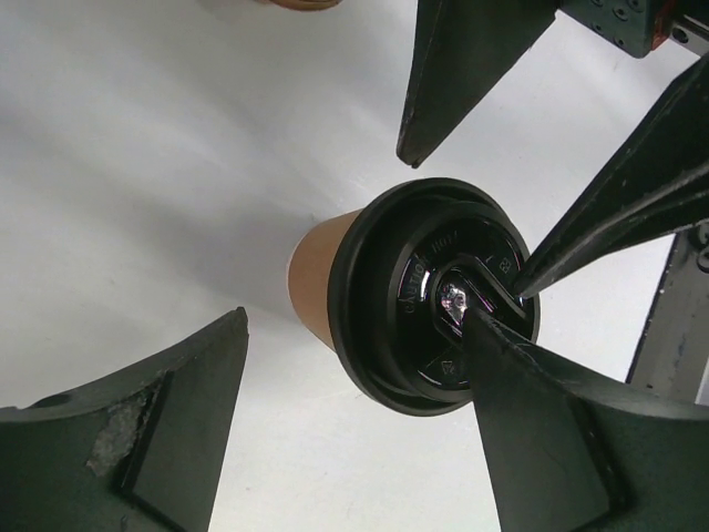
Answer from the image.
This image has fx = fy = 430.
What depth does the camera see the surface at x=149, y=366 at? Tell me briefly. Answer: Looks like 9.6 cm.
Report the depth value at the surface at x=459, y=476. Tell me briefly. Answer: Maybe 29.7 cm.
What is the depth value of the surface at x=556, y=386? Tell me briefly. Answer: The depth is 8.3 cm.
